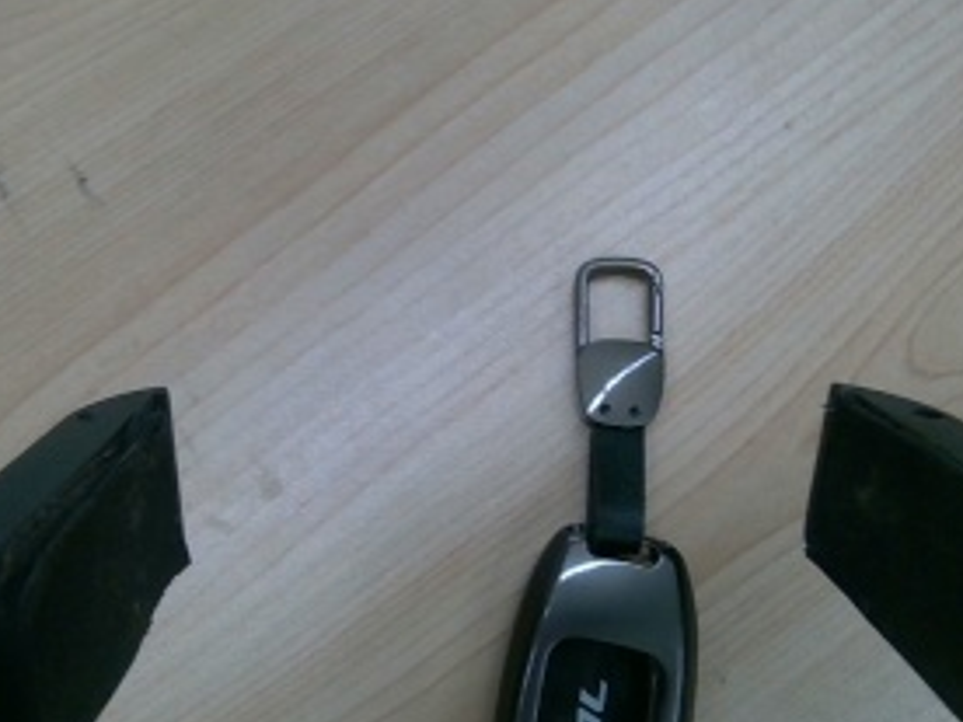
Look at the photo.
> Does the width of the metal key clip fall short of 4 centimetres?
yes
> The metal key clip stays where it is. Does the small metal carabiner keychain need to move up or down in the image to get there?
up
